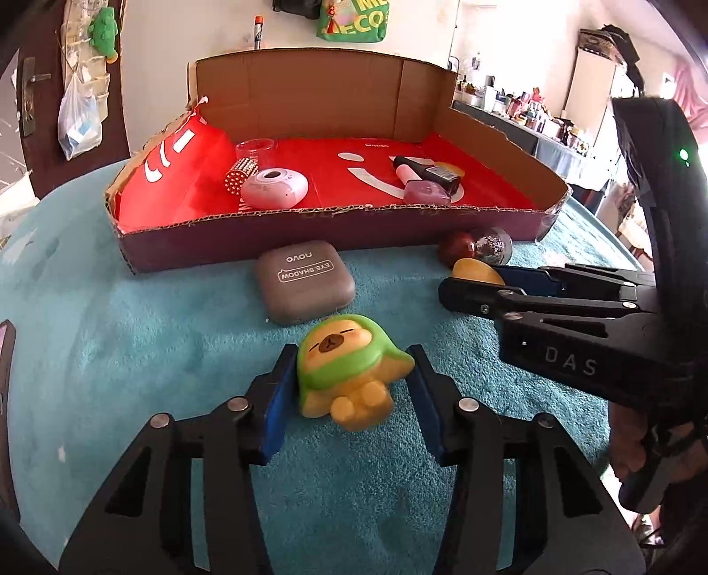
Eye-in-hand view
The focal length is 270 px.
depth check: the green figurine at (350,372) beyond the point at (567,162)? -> Nope
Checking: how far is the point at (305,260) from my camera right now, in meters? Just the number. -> 0.148
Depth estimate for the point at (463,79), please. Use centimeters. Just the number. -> 122.7
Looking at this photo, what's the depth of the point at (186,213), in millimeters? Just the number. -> 176
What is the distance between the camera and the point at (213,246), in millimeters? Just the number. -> 146
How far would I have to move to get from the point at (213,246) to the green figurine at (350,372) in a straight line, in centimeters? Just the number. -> 11.1
